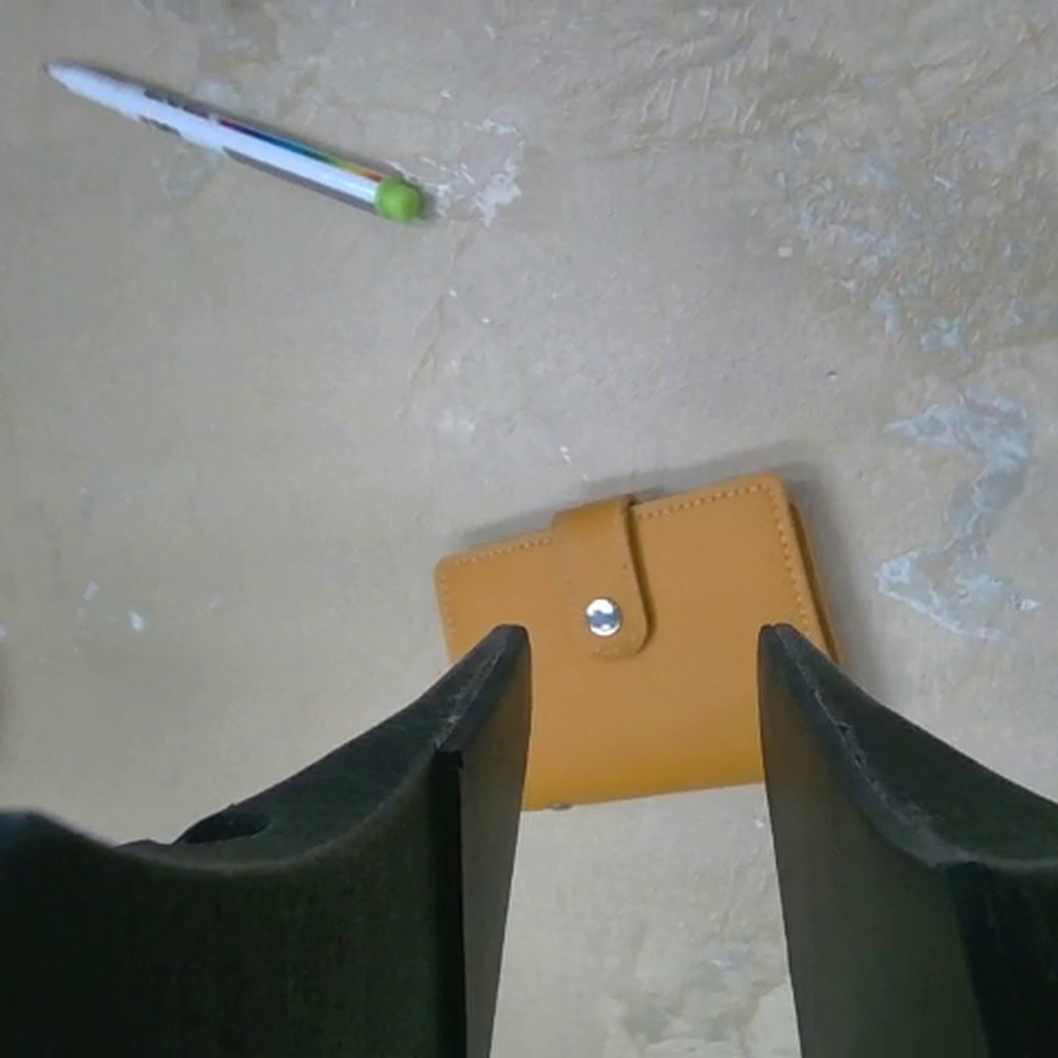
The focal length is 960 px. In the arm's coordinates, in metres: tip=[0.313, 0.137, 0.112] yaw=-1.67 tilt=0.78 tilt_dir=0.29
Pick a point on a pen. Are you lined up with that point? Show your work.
Pen: at (157, 109)
Going straight down, the gripper lands at: (773, 543)
Error right in the picture: about -0.179 m
Error up in the picture: about 0.114 m
Picture right, in the arm's axes = (cos(yaw), sin(yaw)) = (cos(-1.67), sin(-1.67)) = (-0.099, -0.995)
Picture up, in the arm's axes = (-sin(yaw), cos(yaw)) = (0.995, -0.099)
Move = error right * picture right + error up * picture up = -0.179 * (-0.099, -0.995) + 0.114 * (0.995, -0.099) = (0.131, 0.167) m
Target = tip + move = (0.313, 0.137) + (0.131, 0.167) = (0.444, 0.304) m
Length of the move = sqrt(0.131^2 + 0.167^2) = 0.212 m
Lined up (within 0.02 m)? 0.212 >= 0.02, so no
